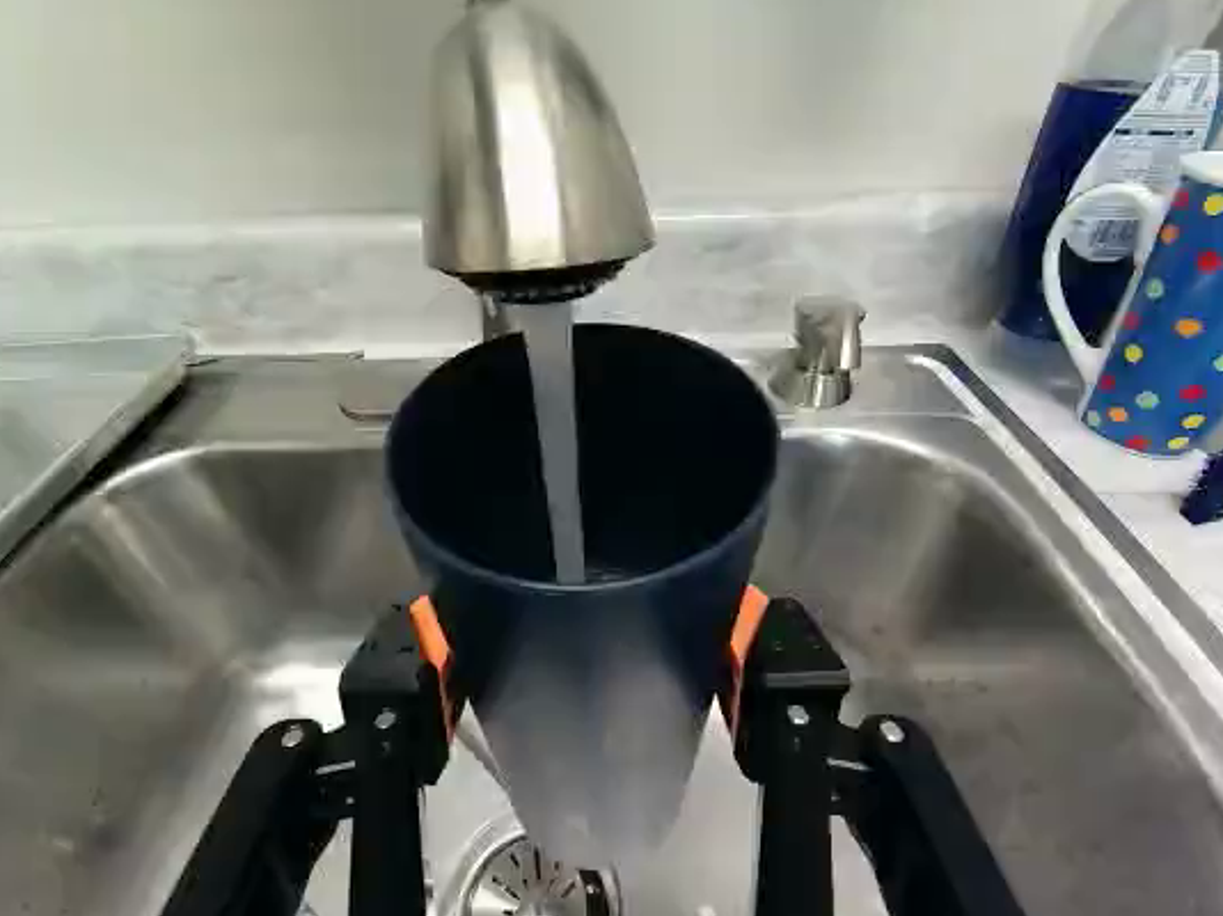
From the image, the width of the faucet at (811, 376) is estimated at 1.5 in.
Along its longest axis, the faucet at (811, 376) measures 2.7 in.
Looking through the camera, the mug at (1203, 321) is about 10.2 in away.
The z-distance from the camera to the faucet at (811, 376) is 14.0 in.
